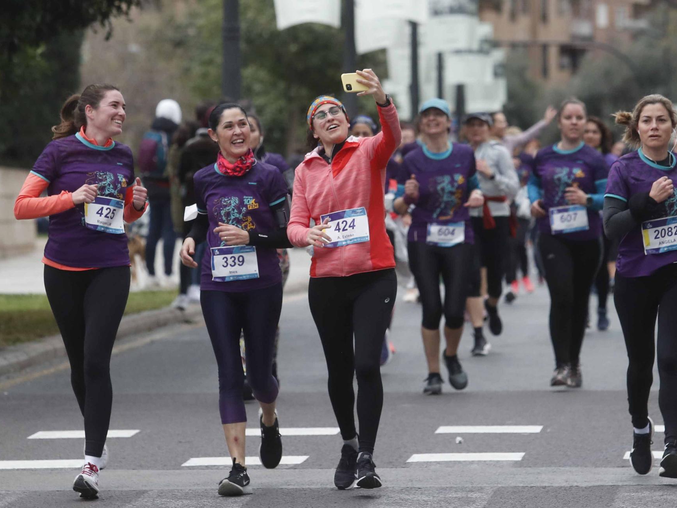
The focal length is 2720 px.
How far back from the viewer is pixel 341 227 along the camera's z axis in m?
12.7

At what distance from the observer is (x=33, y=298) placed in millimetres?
33560

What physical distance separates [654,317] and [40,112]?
47.4 m

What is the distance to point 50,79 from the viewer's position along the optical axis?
5875 centimetres

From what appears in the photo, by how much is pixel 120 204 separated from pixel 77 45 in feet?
157

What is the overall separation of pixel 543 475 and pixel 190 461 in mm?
2240

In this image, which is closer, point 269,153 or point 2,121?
point 269,153

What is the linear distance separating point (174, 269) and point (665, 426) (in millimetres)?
32965

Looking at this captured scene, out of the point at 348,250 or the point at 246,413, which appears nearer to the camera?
the point at 348,250

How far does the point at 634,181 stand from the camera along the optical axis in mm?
12891

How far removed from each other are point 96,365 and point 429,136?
21.9ft

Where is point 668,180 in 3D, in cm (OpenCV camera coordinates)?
(150, -34, 1241)

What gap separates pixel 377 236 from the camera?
1276 cm

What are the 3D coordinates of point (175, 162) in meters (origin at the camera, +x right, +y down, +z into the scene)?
(-1.67, -0.94, 27.87)

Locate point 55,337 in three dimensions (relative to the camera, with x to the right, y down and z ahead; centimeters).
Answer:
(-254, 74, 2435)

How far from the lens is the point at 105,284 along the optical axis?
1269 cm

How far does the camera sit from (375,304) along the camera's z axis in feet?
41.5

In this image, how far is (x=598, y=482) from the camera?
41.3 feet

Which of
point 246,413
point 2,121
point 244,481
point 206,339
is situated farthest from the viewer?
point 2,121

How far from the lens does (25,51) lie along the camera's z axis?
28.8 m

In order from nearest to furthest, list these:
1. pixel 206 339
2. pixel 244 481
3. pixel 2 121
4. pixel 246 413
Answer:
pixel 244 481, pixel 246 413, pixel 206 339, pixel 2 121

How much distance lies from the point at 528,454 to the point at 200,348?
10.5 meters

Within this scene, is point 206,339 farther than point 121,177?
Yes
